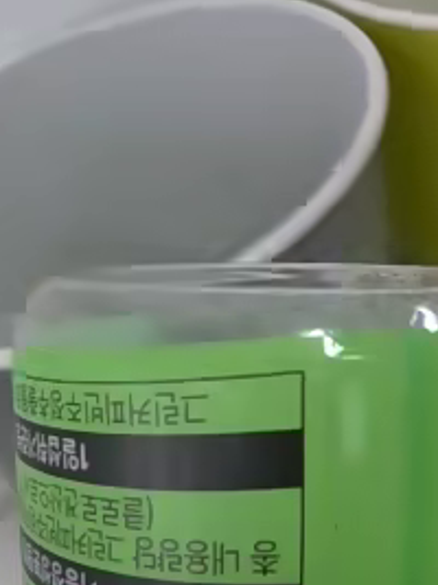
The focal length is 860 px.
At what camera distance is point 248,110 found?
14.33 inches

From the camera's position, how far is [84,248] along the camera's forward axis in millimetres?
412

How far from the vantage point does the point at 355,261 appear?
0.961 feet

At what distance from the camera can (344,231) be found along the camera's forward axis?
26.9 cm

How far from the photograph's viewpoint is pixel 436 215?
380 mm

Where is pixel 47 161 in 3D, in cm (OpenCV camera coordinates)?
(-7.4, -5.7, 38.8)

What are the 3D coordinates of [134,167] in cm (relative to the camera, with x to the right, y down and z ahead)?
(-3.8, -5.7, 39.9)

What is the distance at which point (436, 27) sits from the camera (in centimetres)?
29.2

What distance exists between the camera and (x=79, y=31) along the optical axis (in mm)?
371

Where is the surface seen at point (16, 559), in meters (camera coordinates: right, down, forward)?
(-0.108, 0.144, 0.470)

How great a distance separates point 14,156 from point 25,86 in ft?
0.098

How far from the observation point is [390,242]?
1.425 ft

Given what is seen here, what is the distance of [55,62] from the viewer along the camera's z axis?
1.227ft
